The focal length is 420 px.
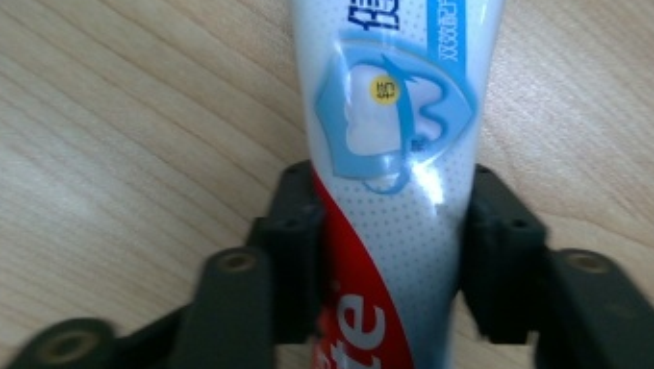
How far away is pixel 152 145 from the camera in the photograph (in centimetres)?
11.2

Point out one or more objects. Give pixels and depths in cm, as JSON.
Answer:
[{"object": "toothpaste tube", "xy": [393, 112], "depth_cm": 7.0}]

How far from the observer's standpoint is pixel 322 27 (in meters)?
0.071

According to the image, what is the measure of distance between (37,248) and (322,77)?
99mm

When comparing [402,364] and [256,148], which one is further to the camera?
[256,148]

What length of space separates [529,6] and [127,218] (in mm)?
120

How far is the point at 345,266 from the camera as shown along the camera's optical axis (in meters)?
0.074

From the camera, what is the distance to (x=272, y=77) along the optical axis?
107 mm

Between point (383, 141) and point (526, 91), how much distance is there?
58 millimetres

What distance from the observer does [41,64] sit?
0.109 meters

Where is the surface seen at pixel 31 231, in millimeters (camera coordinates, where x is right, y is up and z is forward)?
(-81, -13, 118)

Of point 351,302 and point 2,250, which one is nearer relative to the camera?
point 351,302

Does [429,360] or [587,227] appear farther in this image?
[587,227]

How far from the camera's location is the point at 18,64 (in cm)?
10.9

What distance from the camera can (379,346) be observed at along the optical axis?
0.245ft

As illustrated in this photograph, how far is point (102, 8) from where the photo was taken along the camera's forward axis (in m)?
0.105

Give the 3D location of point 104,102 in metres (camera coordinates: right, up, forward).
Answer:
(-0.058, 0.021, 0.110)

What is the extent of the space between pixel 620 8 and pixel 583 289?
0.082 m
